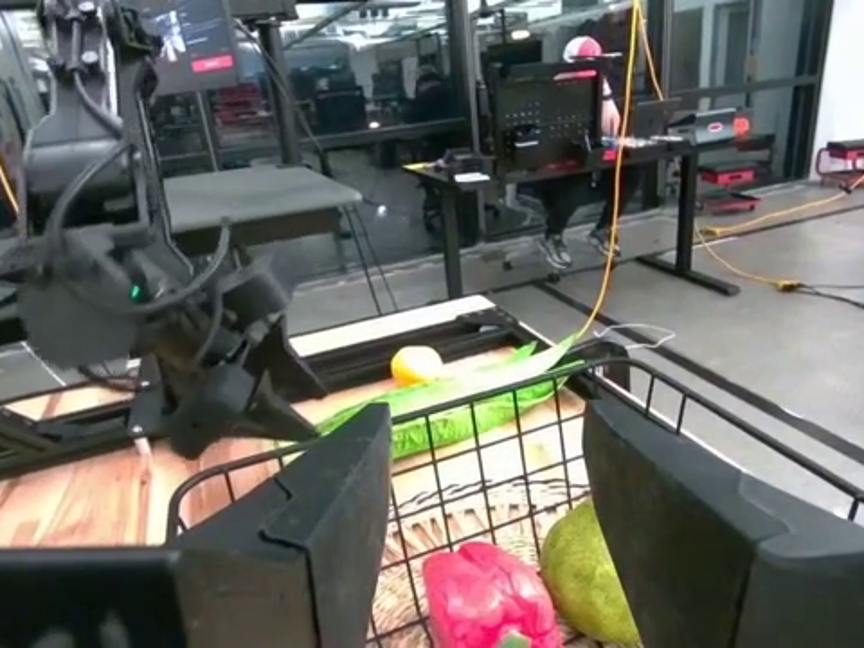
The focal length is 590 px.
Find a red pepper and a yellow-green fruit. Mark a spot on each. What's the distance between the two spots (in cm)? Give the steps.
Red pepper: pixel (488, 600), depth ≈ 29.7 cm
Yellow-green fruit: pixel (580, 576), depth ≈ 31.2 cm
Offset across the image ≈ 5.1 cm
Depth offset = 31.2 - 29.7 = 1.5 cm
Straight-line distance = √(offset across the image² + depth offset²) = √(5.1² + 1.5²) = 5.3 cm
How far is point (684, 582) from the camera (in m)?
0.071
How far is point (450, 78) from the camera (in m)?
3.497
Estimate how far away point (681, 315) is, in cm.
266.5
